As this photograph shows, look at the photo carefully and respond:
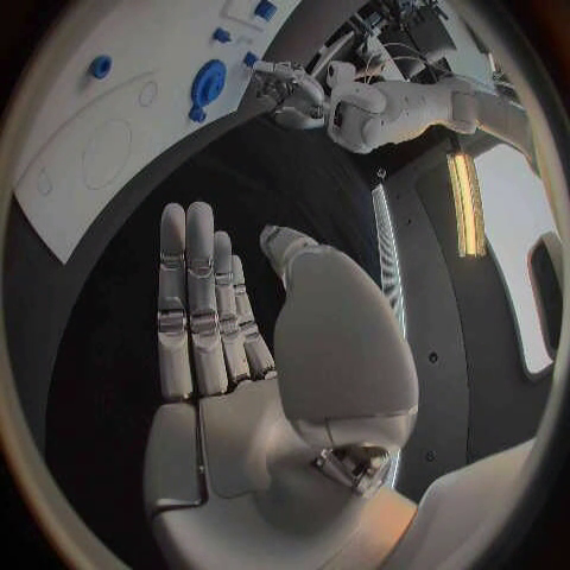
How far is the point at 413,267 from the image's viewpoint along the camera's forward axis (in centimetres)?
123.4

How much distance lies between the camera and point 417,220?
54.02 inches

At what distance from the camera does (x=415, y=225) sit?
138.2 cm

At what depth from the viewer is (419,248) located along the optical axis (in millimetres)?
1245

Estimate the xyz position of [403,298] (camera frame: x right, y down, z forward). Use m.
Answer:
(1.131, 0.105, 1.217)

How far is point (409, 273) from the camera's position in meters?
1.258

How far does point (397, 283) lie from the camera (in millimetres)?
1296

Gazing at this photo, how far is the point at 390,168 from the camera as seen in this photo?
6.614 feet

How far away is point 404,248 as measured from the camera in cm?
140.5

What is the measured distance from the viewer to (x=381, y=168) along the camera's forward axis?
6.895ft
